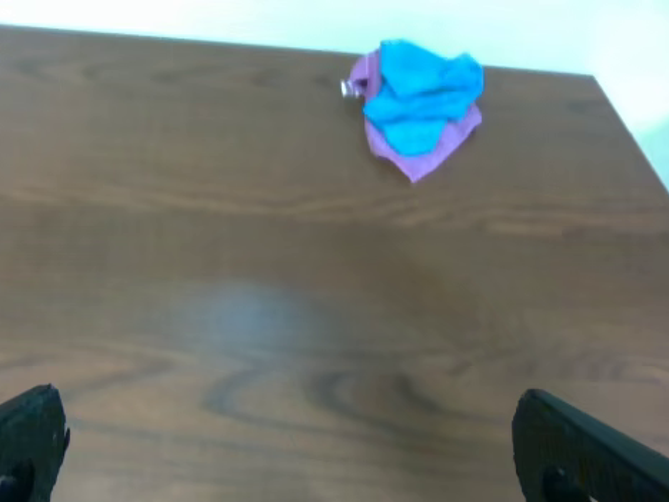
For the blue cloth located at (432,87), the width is 0.120 m.
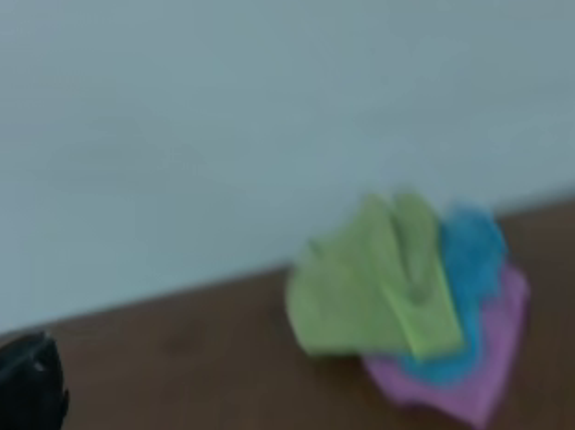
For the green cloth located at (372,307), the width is 0.132 m.
